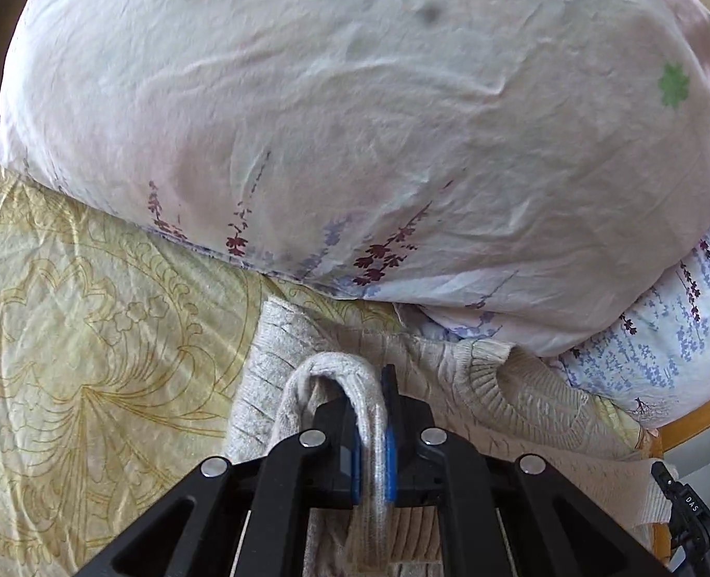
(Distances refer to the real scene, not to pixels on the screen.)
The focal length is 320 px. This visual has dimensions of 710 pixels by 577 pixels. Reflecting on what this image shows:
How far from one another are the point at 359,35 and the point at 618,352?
348mm

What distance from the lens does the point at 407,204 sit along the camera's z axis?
109mm

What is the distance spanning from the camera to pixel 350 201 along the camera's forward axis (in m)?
0.110

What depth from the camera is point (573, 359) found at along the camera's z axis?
0.894ft

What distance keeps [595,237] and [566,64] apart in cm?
8.3

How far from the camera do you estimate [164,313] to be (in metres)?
0.133

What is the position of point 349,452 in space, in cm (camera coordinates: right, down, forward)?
(-0.2, 4.4, 7.7)

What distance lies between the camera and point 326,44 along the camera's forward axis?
2.68 inches

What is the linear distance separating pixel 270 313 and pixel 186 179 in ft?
0.223

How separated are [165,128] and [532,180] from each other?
0.127 metres

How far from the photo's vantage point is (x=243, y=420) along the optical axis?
111mm

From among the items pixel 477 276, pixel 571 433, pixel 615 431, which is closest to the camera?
pixel 477 276

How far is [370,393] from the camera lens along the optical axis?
0.309 feet

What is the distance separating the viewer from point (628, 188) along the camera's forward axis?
9.1 cm

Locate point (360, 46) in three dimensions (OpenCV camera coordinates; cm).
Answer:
(0.0, -6.5, 6.8)

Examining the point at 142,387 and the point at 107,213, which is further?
the point at 107,213

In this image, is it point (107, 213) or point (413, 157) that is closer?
point (413, 157)

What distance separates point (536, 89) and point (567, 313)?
140 millimetres

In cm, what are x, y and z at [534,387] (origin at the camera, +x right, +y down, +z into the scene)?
(15.3, 8.5, 23.4)

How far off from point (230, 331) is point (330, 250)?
0.209ft

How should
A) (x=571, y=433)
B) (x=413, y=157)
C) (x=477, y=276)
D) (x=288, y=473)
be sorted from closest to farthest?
(x=288, y=473) < (x=413, y=157) < (x=477, y=276) < (x=571, y=433)

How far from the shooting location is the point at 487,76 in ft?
0.228

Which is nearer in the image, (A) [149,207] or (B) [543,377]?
(A) [149,207]
